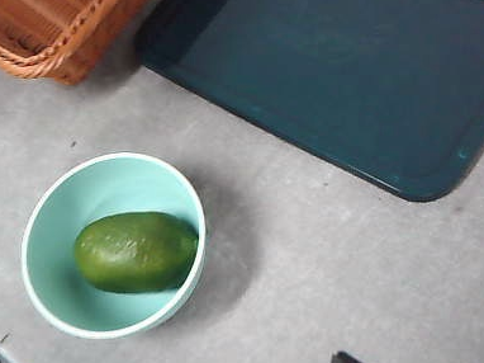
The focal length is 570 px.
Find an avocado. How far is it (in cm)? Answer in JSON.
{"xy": [134, 250], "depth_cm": 34.6}
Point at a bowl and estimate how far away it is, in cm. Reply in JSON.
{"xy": [53, 250], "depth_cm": 37.9}
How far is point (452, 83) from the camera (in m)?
0.373
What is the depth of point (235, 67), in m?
0.429
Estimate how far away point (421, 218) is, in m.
0.354
